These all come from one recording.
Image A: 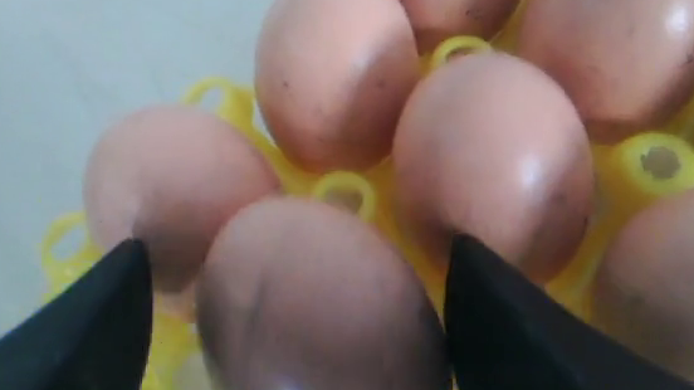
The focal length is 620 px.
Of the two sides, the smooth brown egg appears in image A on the right.
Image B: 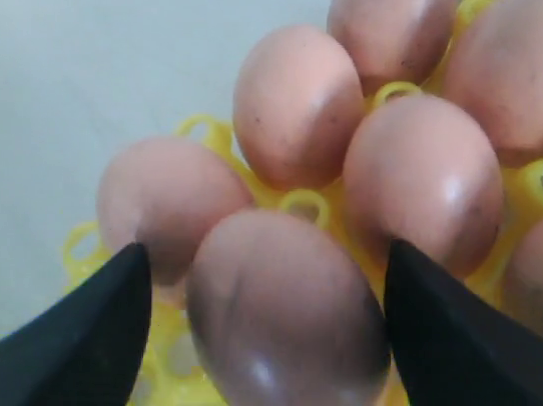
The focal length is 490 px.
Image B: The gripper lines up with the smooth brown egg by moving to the right.
